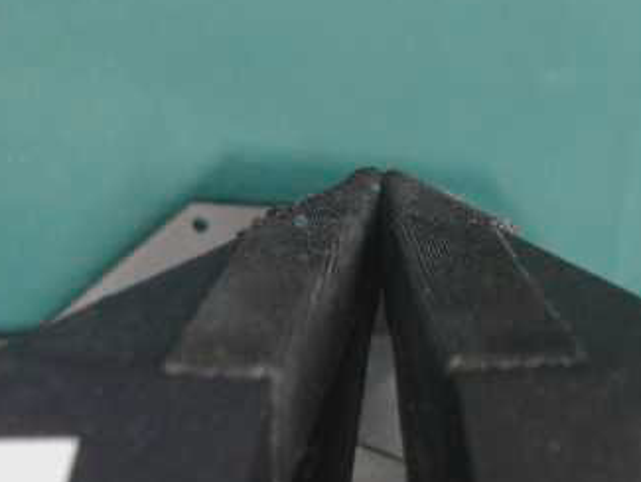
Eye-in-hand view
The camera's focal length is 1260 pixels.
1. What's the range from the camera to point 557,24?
15.1 in
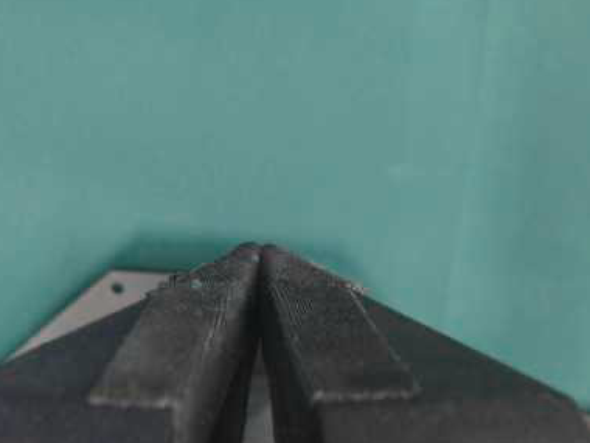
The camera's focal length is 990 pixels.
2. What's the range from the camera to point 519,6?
15.3 in
